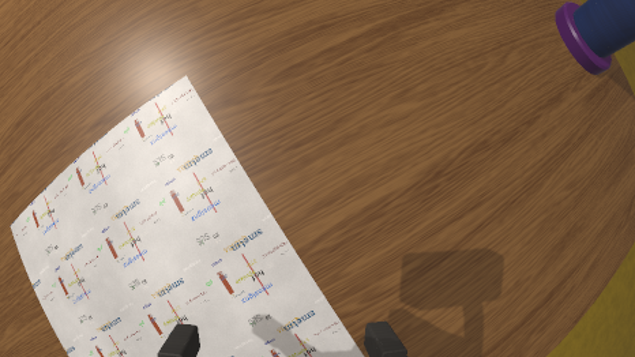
Determine whether the sheet of paper at (186, 259) is within 7 centimeters of the end-effector fingertips. -> No.
How far vertically does the surface at (119, 259) sit from the gripper's forward line, in the gripper's own frame? Reply in plain English. -> Estimate: 1.5 centimeters up.
Does the surface at (119, 259) appear on the left or right relative to the tool tip? Reply in plain English. -> That's left.
